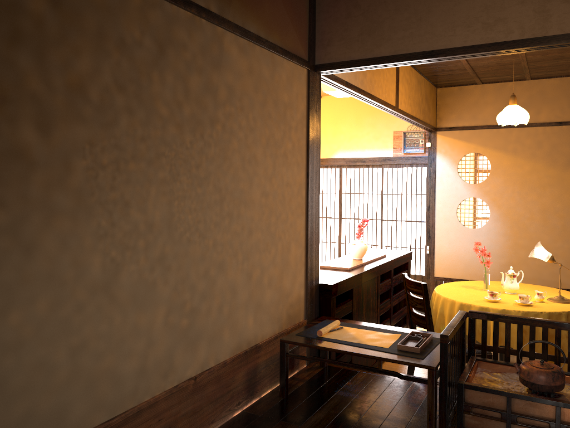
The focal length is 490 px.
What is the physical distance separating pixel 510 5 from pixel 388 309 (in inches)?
114

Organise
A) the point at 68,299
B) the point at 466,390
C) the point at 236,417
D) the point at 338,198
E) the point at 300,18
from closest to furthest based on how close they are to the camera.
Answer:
1. the point at 68,299
2. the point at 466,390
3. the point at 236,417
4. the point at 300,18
5. the point at 338,198

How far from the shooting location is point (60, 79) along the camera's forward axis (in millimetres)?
1677

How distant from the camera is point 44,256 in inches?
64.4

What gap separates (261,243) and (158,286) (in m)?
0.85

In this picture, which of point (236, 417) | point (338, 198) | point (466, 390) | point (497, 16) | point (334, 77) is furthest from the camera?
point (338, 198)

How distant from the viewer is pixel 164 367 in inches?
84.7

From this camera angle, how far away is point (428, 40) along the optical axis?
119 inches

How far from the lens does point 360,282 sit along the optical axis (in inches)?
156

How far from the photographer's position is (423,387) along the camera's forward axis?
301 cm

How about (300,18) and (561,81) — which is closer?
(300,18)

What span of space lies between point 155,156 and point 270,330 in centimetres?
138

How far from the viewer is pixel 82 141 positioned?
1.76 m

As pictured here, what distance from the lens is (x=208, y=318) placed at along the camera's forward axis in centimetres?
242

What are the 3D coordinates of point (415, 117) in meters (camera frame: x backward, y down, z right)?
(-5.78, -0.96, 1.53)

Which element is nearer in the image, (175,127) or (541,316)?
(175,127)

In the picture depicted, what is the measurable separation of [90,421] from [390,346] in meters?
1.58

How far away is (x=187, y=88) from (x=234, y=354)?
1391 millimetres

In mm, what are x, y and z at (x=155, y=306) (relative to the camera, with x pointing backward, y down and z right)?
(-2095, 454, -549)

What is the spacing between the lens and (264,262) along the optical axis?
9.41 ft

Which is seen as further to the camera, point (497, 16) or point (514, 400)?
point (497, 16)

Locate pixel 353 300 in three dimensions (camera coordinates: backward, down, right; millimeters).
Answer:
(-3862, 785, 534)

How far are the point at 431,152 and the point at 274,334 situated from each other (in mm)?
4597
